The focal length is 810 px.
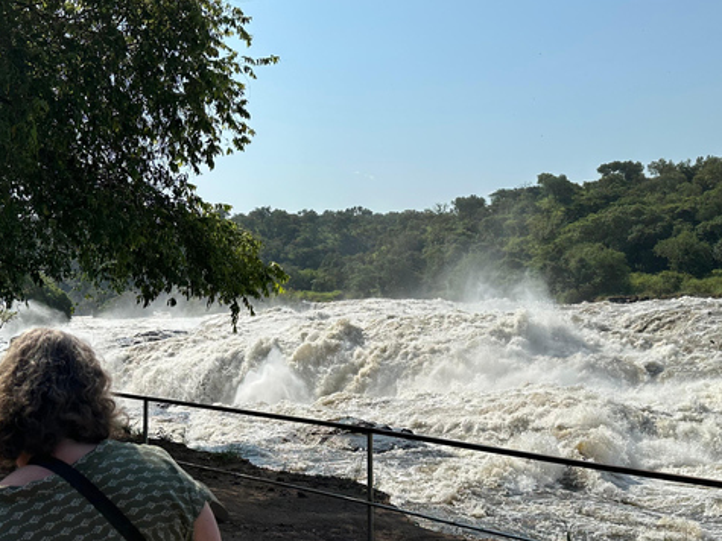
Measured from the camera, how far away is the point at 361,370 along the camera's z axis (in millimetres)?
22813

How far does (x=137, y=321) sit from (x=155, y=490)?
163 ft

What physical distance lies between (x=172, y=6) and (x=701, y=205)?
46372 mm

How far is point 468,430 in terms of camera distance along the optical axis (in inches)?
652

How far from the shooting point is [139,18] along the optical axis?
28.8 ft

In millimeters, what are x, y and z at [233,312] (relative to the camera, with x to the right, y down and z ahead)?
(-1730, 561, 11065)

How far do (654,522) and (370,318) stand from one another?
17.4 metres

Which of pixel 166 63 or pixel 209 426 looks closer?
pixel 166 63

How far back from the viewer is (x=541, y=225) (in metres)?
64.0

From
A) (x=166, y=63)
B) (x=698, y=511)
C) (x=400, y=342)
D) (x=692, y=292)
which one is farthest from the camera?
(x=692, y=292)

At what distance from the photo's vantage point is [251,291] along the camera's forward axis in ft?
34.5

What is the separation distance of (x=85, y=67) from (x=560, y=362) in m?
16.6

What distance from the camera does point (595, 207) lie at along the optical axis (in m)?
63.2

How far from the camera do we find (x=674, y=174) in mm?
65807

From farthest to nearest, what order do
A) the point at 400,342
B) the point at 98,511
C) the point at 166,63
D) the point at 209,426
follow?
the point at 400,342, the point at 209,426, the point at 166,63, the point at 98,511

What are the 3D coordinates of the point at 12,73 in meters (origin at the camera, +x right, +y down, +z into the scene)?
(-3.05, -1.73, 7.08)

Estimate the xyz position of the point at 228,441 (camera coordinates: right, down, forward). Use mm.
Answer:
(-2538, 3276, 15806)

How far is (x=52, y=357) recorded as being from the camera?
176 centimetres

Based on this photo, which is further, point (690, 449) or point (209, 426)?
point (209, 426)

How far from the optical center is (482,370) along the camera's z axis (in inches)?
868

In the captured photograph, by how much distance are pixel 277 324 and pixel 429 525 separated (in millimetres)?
20920

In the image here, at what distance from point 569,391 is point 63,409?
16.9m

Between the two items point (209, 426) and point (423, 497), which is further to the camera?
point (209, 426)
